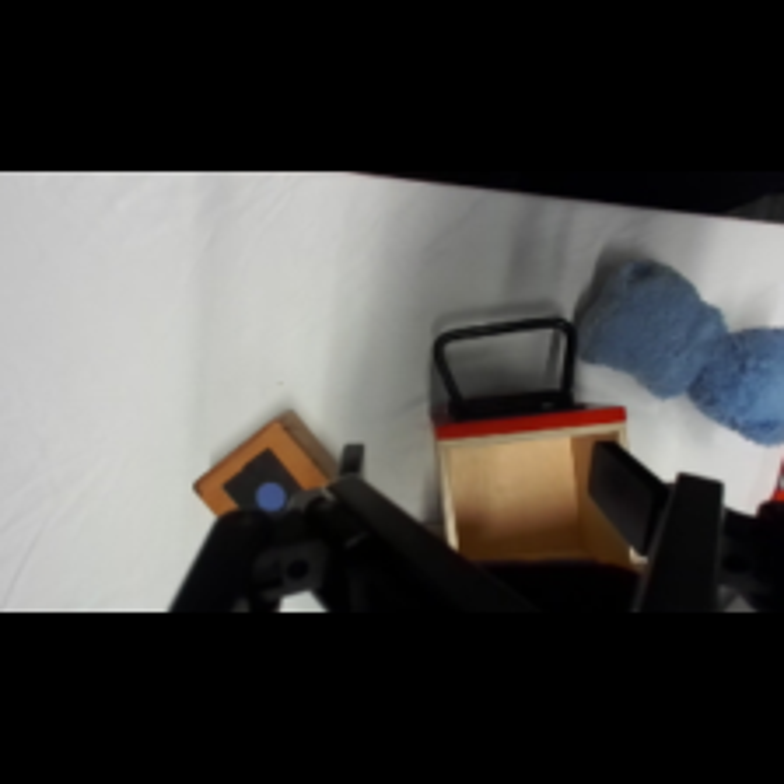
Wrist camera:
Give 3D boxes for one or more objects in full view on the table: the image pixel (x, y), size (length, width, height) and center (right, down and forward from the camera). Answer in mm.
blue fluffy ball: [649, 323], [85, 76, 57], [183, -47, 311] mm
orange wooden block: [288, 439], [96, 62, 37], [-98, 65, 344] mm

